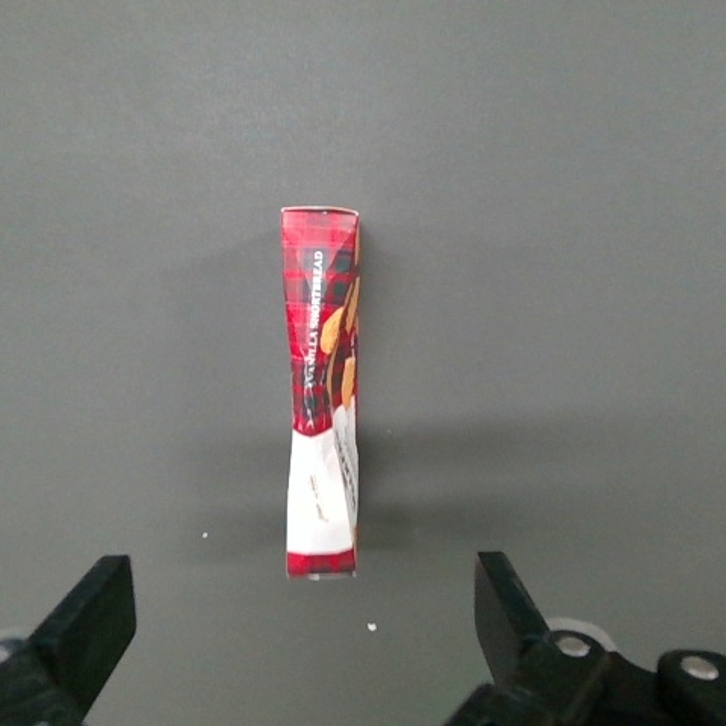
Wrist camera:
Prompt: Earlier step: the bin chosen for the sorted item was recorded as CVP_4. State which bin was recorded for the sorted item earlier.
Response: The bin recorded for the sorted item was CVP_4.

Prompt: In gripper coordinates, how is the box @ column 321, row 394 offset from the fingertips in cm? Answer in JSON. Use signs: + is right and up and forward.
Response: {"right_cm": 0, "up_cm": 1, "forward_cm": 16}

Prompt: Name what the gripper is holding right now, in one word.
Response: Nothing

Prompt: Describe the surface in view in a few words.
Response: A plain, dark grey surface

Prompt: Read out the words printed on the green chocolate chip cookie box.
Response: The box is actually red and white, and it is labelled vanilla shortbread rather than chocolate chip cookies.

